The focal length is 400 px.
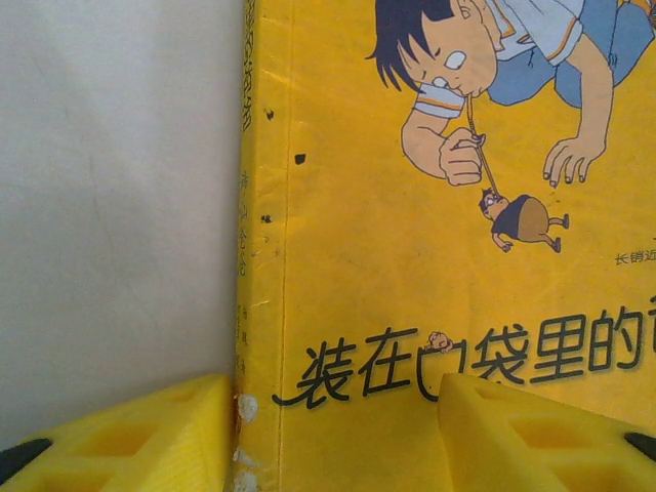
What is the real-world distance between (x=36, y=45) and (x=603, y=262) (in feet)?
0.46

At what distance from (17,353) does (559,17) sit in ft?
0.48

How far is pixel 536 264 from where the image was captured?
104 millimetres

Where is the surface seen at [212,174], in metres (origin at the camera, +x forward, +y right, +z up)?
(0.089, -0.026, 0.015)

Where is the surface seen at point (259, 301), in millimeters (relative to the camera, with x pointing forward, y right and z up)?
(83, -14, -12)

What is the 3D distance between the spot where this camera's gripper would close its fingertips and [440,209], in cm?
5.0

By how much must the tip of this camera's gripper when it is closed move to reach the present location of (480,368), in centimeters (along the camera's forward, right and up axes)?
(0.5, 3.6, 0.4)

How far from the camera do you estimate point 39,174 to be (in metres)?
0.07

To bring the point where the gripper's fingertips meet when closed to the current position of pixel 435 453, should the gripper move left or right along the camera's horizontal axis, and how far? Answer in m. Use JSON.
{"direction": "right", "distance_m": 0.024}

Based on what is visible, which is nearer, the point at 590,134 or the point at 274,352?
the point at 274,352

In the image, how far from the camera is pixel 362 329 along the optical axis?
3.56 inches

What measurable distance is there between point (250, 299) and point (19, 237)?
1.69 inches

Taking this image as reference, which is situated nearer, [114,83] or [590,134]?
[114,83]

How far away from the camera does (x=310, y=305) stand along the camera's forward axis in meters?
0.09

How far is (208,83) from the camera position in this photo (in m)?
0.09

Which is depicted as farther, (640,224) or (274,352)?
(640,224)

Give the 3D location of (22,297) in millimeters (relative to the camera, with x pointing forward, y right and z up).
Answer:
(72, -55, -10)

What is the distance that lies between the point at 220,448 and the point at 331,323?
0.04 meters

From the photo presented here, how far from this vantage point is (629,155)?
0.361 ft

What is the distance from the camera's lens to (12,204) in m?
0.07

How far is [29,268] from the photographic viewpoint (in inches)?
2.84

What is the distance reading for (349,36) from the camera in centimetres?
9.0

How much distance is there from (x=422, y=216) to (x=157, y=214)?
0.06 metres
